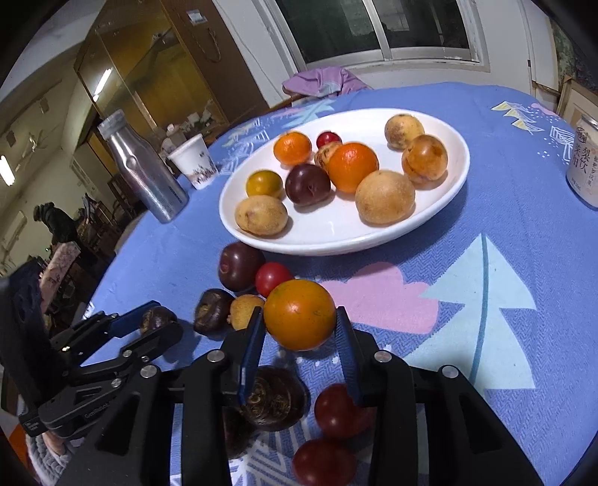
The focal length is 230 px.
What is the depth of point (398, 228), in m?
0.12
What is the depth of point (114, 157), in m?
0.25
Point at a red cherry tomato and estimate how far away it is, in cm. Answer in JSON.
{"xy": [339, 419], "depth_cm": 8.3}
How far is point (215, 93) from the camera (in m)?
0.89
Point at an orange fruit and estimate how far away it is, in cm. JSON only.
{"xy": [299, 311], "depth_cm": 10.7}
